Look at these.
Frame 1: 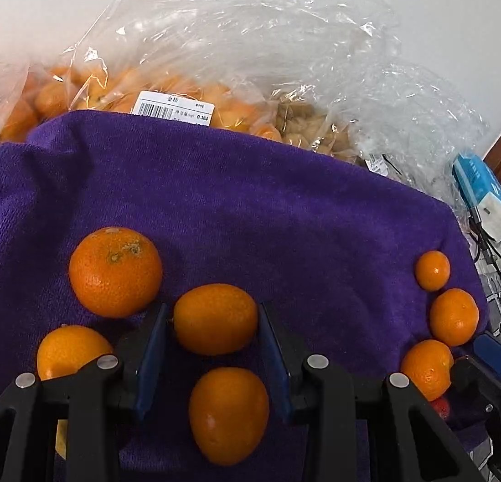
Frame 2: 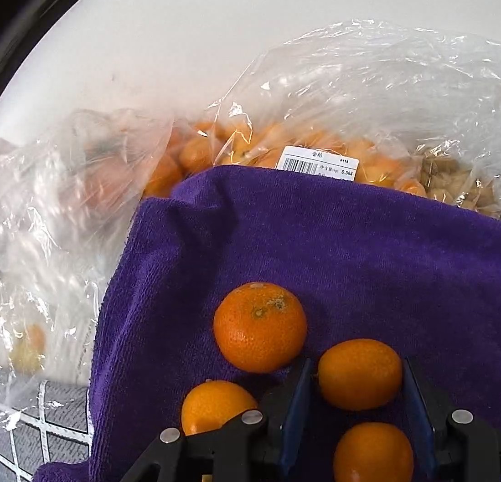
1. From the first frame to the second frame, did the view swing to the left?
yes
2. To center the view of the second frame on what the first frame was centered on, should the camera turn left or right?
right
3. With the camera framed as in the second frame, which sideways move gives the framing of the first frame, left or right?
right
